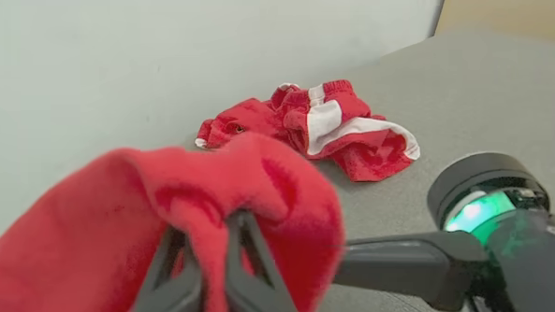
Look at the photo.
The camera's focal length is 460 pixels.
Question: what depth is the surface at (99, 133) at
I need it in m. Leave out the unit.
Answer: 0.793

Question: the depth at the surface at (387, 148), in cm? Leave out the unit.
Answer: 57.1

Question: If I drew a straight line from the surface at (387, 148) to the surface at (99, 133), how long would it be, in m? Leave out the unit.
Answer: 0.501

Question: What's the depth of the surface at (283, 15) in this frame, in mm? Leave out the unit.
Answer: 1086

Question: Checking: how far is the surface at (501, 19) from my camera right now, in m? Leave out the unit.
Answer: 1.582

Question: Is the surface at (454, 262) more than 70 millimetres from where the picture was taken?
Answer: yes

